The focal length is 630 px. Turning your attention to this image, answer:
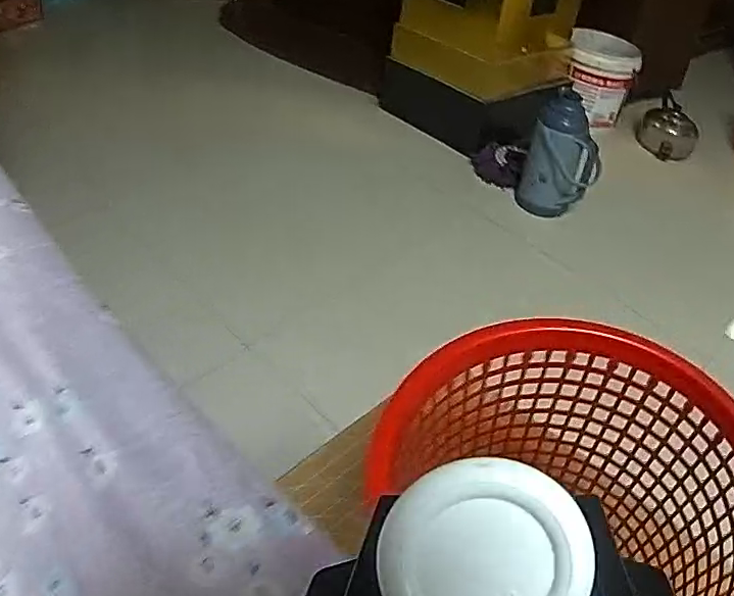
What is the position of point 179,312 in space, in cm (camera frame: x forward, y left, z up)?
(147.5, 45.6, -2.9)

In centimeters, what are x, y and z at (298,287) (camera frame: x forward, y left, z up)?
(154.8, 16.9, 2.7)

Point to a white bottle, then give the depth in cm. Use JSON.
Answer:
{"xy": [491, 577], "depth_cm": 7.4}

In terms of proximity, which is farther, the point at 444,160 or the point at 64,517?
the point at 444,160

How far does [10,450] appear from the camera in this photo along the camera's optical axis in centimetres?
29.9

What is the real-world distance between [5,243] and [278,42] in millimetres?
2535

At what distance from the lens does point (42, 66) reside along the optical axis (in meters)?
2.676

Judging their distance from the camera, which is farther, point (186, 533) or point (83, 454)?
point (83, 454)

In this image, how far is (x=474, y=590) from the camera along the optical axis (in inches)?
2.92

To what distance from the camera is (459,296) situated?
1533mm

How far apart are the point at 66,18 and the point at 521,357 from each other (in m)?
3.872

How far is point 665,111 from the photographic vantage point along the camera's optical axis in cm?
211.8

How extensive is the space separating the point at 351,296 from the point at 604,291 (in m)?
0.660

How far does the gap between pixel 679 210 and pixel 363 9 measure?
5.019ft

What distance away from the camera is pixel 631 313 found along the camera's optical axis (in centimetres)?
151.1

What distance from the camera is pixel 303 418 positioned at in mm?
1261

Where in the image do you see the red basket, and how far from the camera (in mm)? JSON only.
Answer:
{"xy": [656, 408], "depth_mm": 330}

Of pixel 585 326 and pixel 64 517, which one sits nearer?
pixel 64 517

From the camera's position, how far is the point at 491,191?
6.205 feet
